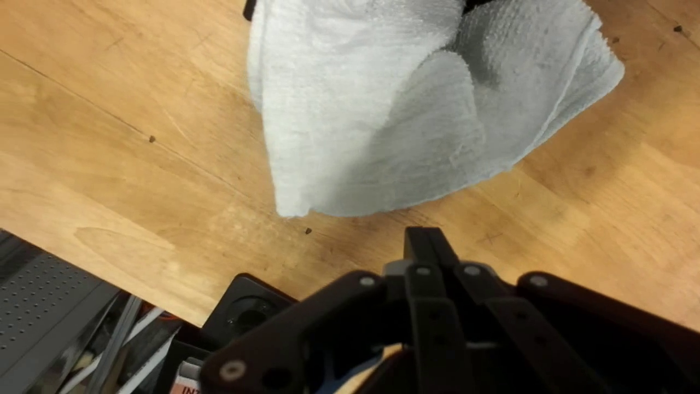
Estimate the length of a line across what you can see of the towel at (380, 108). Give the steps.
True size ≈ 15.7 cm
Endpoints: (257, 108), (585, 108)
Size in the image = 585 − 257 = 328 px
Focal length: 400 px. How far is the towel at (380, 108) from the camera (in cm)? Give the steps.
Distance from the camera = focal length × true size / size in the image = 400 × 15.7 / 328 = 19.1 cm
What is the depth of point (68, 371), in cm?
135.5
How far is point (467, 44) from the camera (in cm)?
21.9
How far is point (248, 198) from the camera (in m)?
0.355
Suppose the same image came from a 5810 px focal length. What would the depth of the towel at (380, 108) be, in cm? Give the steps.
Distance from the camera = focal length × true size / size in the image = 5810 × 15.7 / 328 = 278.1 cm
